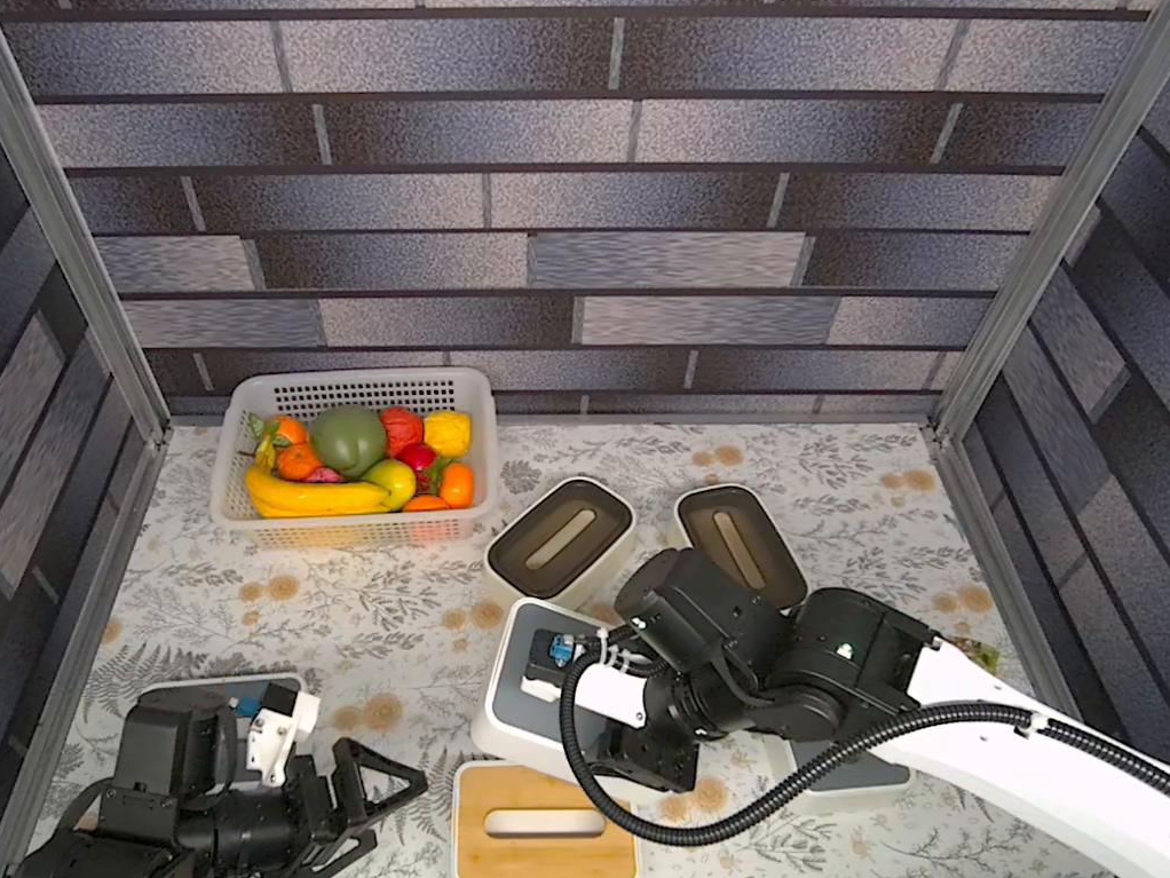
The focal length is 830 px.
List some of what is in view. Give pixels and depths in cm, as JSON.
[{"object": "orange toy fruit", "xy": [457, 483], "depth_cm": 108.5}, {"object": "yellow toy banana", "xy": [273, 498], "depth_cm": 102.0}, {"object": "white plastic fruit basket", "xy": [309, 456], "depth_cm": 110.0}, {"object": "yellow-green toy lemon", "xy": [394, 474], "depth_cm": 106.1}]
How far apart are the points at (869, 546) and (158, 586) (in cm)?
92.3
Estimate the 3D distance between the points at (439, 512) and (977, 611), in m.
0.680
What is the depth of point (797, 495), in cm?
115.1
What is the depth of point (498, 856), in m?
0.788
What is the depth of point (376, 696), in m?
0.959
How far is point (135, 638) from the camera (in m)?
1.010
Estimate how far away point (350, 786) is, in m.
0.582
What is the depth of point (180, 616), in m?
1.027
